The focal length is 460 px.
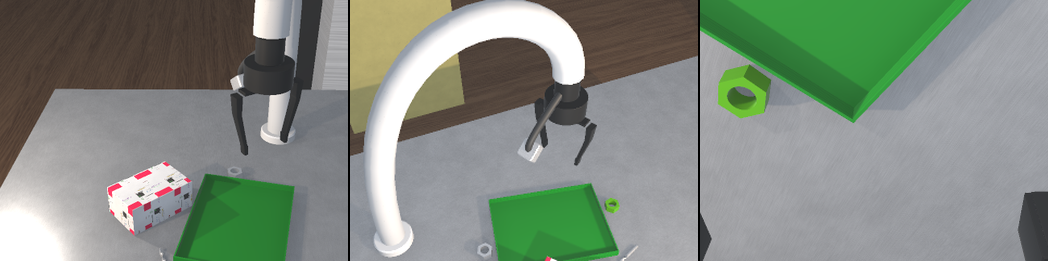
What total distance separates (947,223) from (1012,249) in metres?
0.081

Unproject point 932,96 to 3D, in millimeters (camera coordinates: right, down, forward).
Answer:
(45, -26, 350)

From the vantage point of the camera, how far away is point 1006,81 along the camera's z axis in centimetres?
33.9

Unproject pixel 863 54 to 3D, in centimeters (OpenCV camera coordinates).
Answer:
(-0.7, -5.4, 32.6)

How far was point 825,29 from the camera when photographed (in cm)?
31.5

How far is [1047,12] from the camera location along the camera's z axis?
11.92 inches

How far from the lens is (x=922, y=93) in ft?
1.144

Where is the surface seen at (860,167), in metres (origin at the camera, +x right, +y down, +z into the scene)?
(-0.011, 0.032, 0.399)

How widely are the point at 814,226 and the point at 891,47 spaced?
209mm

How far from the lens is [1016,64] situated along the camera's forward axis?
0.330 metres

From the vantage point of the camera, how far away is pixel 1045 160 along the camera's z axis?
38.8 cm

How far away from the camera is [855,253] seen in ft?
1.560

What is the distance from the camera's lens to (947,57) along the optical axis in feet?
1.076

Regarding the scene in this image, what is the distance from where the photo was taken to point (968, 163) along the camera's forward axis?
393 millimetres
